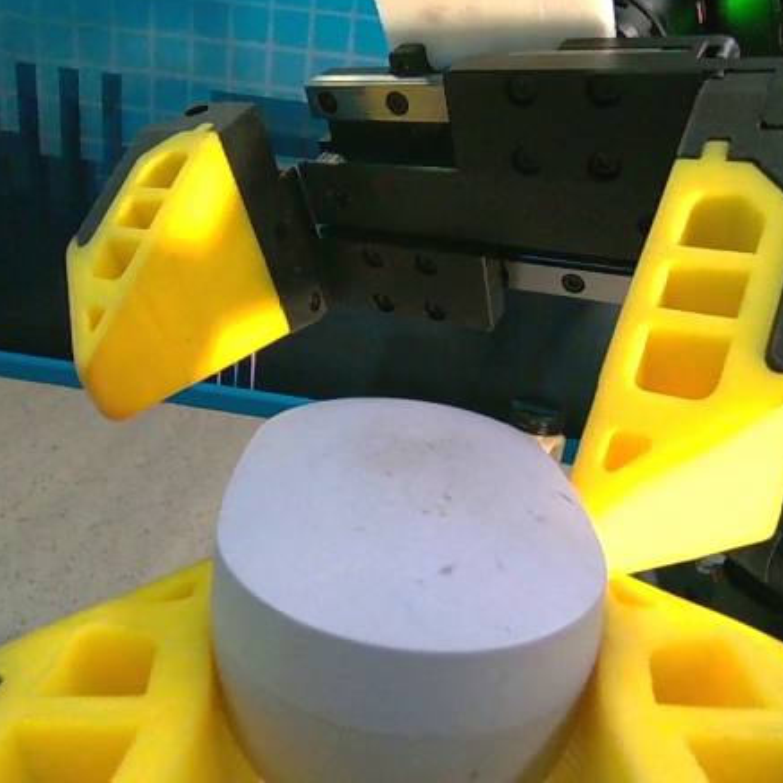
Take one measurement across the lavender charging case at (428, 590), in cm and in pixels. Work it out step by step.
Physical size ≈ 3.5 cm
Edges: (212, 590), (604, 590)
Size in pixels = 604 − 212 = 392 px
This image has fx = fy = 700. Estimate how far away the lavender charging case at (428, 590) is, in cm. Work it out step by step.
Depth = focal length × physical size / size in pixels = 700 × 3.5 / 392 = 6.2 cm
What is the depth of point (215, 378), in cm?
76.1
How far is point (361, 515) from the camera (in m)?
0.068
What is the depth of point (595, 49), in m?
0.136
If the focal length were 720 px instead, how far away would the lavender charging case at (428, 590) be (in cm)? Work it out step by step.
Depth = focal length × physical size / size in pixels = 720 × 3.5 / 392 = 6.4 cm
